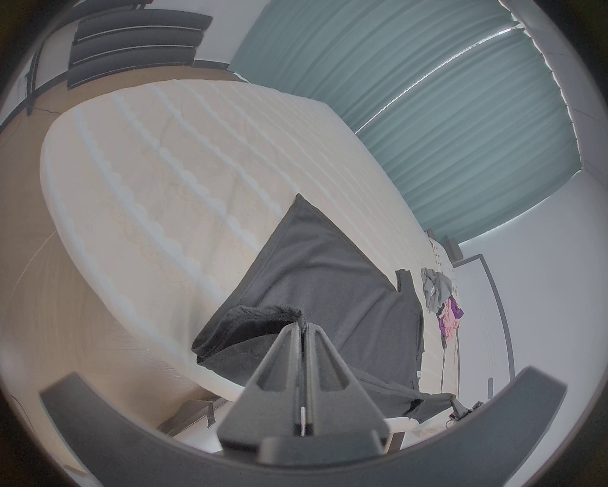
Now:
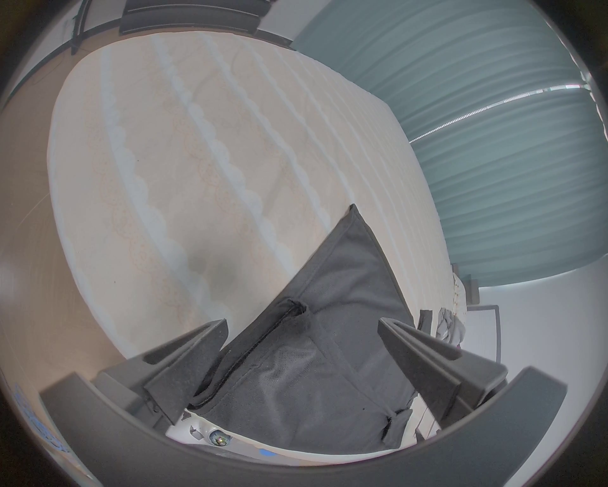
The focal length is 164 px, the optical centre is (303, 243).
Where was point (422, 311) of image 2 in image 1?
[397, 271]
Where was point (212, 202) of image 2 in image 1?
[191, 210]
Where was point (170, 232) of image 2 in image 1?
[167, 234]
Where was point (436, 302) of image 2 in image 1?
[413, 263]
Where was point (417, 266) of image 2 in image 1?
[380, 234]
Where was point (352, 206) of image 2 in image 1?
[298, 195]
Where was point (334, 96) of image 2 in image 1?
[269, 112]
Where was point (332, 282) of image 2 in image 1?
[292, 252]
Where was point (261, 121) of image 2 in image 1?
[212, 150]
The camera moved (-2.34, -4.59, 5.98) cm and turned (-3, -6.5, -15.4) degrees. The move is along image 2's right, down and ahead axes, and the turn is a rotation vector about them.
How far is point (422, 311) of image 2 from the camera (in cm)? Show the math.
Same point in image 1: (397, 271)
Lens distortion: too large to triangulate
Estimated depth ≈ 39.3 cm
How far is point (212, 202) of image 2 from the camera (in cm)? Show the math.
Same point in image 1: (191, 210)
Lens distortion: too large to triangulate
Estimated depth ≈ 12.2 cm
